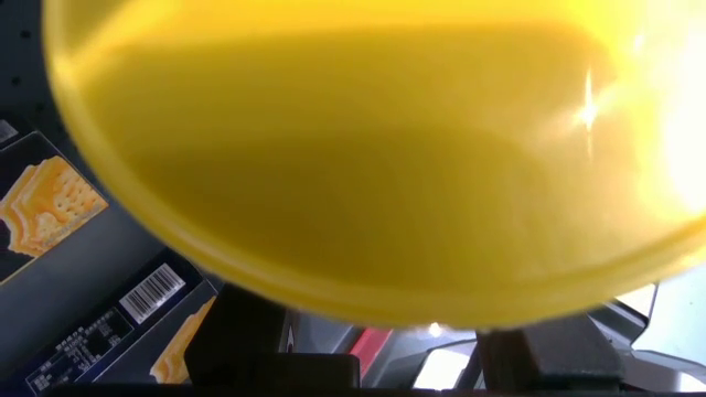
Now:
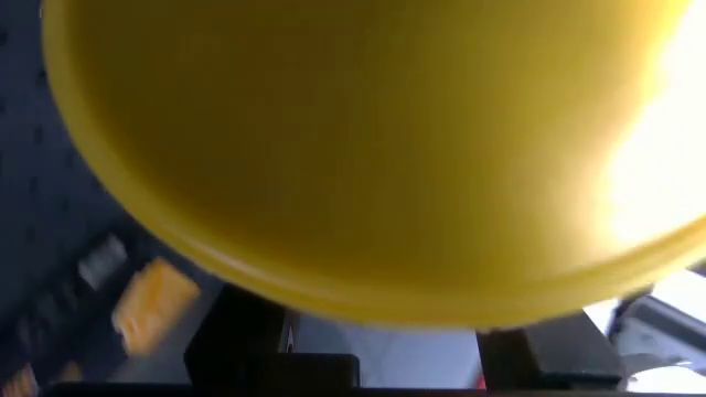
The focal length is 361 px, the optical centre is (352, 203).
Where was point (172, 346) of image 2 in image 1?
[67, 256]
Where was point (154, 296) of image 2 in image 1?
[50, 194]
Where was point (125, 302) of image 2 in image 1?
[12, 191]
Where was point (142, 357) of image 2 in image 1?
[30, 264]
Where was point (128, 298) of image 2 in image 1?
[16, 187]
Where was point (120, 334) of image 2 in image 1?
[3, 227]
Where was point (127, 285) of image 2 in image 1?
[16, 172]
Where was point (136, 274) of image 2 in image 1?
[28, 163]
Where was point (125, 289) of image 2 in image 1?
[13, 176]
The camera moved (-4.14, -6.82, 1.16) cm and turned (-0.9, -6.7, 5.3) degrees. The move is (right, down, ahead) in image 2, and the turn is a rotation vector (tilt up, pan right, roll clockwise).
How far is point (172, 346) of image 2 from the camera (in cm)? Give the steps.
In image 1: (67, 256)
Lens distortion: small
Corrected for the turn = (67, 256) rotated by (0.9, 6.7, -5.3) degrees = (136, 268)
Shift in y = 268 − 346 = -78 px
Pixels from centre = 268 − 203 = 65 px
Depth = (focal length × move down − pixels from centre × move ahead) ÷ shift = (361 × (-6.82) − 65 × 1.16) ÷ (-78) = (-2462.02 − 75.4) ÷ (-78) = -2537.42 ÷ (-78) = 32.5 cm
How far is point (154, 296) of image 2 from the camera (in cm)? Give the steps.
In image 1: (50, 194)
Lens distortion: small
Corrected for the turn = (50, 194) rotated by (0.9, 6.7, -5.3) degrees = (116, 213)
Shift in y = 213 − 296 = -83 px
Pixels from centre = 213 − 203 = 10 px
Depth = (focal length × move down − pixels from centre × move ahead) ÷ shift = (361 × (-6.82) − 10 × 1.16) ÷ (-83) = (-2462.02 − 11.6) ÷ (-83) = -2473.62 ÷ (-83) = 29.8 cm
